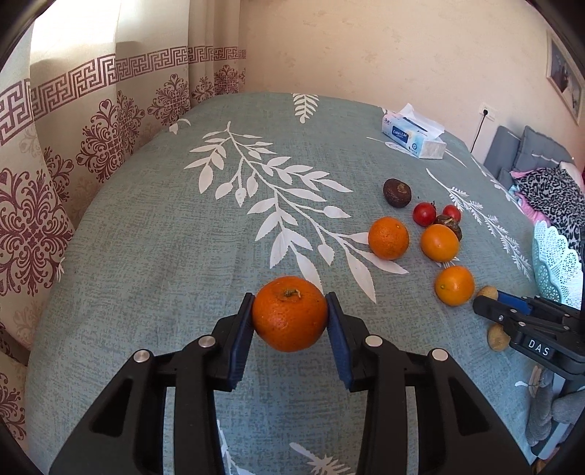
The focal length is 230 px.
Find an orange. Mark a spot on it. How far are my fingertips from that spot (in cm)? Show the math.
Where the fingertips would meet: pixel (289, 299), depth: about 13.1 cm
Orange: pixel (289, 309), depth: about 9.4 cm
Forward = object depth - fingertip depth = 9.4 - 13.1 = -3.7 cm
Right of the fingertips: about 0.0 cm
Down from the fingertips: about -0.6 cm
Total distance = sqrt(forward^2 + right^2 + down^2) = sqrt((-3.7)^2 + 0.0^2 + (-0.6)^2) = 3.7 cm
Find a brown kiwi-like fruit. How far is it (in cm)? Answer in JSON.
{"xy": [397, 192], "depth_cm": 24.0}
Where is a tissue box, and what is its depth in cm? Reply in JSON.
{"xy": [399, 127], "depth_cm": 37.5}
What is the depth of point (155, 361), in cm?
6.2
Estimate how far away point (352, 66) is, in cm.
84.1
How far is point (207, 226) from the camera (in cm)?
19.8
